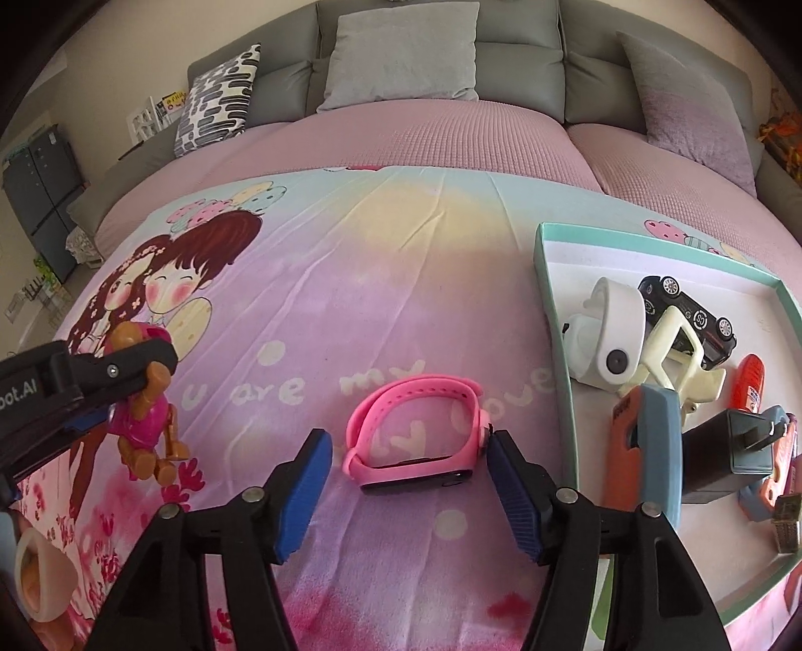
(1) Does the pink wristband have a width smaller than 1 in? (Y/N)
Solution: N
(2) When the black toy car is moved to the pink wristband, is the motion up or down in the image?
Solution: down
(3) With the gripper camera fixed, should the black toy car be shifted right or left to centre it horizontally?
Solution: left
